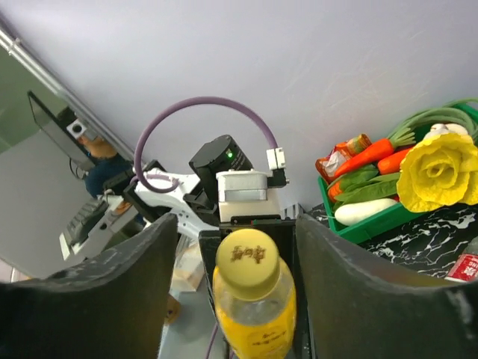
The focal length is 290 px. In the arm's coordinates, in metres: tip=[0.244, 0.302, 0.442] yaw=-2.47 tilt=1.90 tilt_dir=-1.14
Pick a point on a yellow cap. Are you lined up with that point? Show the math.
Yellow cap: at (248, 265)
Where the gripper would land, going straight down: (284, 272)
Error right in the image ≈ -0.004 m
Error up in the image ≈ -0.018 m (measured in the arm's xy plane; from this camera angle, the point appears above the landing spot)
Image right, in the arm's axes = (cos(yaw), sin(yaw)) = (cos(-2.47), sin(-2.47)) = (-0.783, -0.622)
Image up, in the arm's axes = (-sin(yaw), cos(yaw)) = (0.622, -0.783)
Move = error right · image right + error up · image up = -0.004 · (-0.783, -0.622) + (-0.018) · (0.622, -0.783) = (-0.008, 0.017) m
New position = tip + move = (0.244, 0.302) + (-0.008, 0.017) = (0.236, 0.319) m
Distance to move = √((-0.008)² + 0.017²) = 0.019 m
Lined up (within 0.02 m)? 0.019 < 0.02, so yes
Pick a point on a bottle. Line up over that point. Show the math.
Bottle: at (252, 280)
Where the gripper would land, going straight down: (284, 272)
Error right in the image ≈ -0.005 m
Error up in the image ≈ -0.023 m
Image right, in the arm's axes = (cos(yaw), sin(yaw)) = (cos(-2.47), sin(-2.47)) = (-0.783, -0.622)
Image up, in the arm's axes = (-sin(yaw), cos(yaw)) = (0.622, -0.783)
Move = error right · image right + error up · image up = -0.005 · (-0.783, -0.622) + (-0.023) · (0.622, -0.783) = (-0.010, 0.021) m
New position = tip + move = (0.244, 0.302) + (-0.010, 0.021) = (0.234, 0.323) m
Distance to move = √((-0.010)² + 0.021²) = 0.023 m
Lined up already (within 0.02 m)? 0.023 ≥ 0.02, so no
